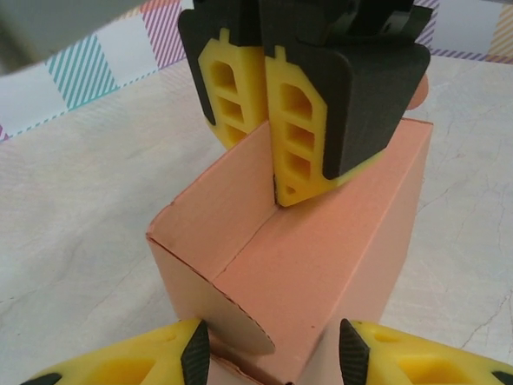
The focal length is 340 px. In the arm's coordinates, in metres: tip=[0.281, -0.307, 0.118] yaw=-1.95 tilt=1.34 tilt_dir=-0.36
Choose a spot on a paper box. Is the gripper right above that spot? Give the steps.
Paper box: pixel (272, 274)
Where the gripper would land: (275, 339)
Offset right in the image ≈ 0.000 m
Offset up in the image ≈ 0.022 m
Image right, in the arm's axes = (cos(yaw), sin(yaw)) = (cos(-1.95), sin(-1.95)) = (-0.370, -0.929)
Image up, in the arm's axes = (-sin(yaw), cos(yaw)) = (0.929, -0.370)
Move = offset right × image right + offset up × image up = 0.000 × (-0.370, -0.929) + 0.022 × (0.929, -0.370) = (0.020, -0.008) m
Target = tip + move = (0.281, -0.307) + (0.020, -0.008) = (0.301, -0.315) m
Distance to move = √(0.020² + (-0.008)²) = 0.022 m
Lined up (within 0.02 m)? 0.022 ≥ 0.02, so no
